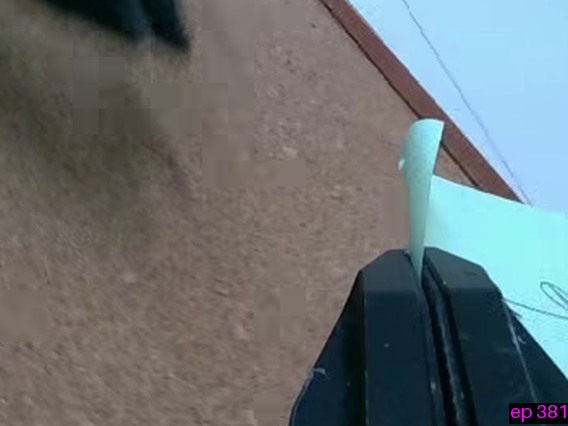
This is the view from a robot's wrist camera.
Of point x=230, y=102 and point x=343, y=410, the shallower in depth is point x=343, y=410.
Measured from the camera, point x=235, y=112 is 24.9 centimetres away.
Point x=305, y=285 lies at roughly 20.5 centimetres from the camera.
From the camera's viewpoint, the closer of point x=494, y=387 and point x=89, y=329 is point x=494, y=387.
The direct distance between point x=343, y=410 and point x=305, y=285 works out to 13.9 centimetres.
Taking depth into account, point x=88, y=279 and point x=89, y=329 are 1.6 centimetres apart.
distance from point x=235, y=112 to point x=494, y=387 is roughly 19.8 centimetres
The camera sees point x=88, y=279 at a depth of 18.0 centimetres.
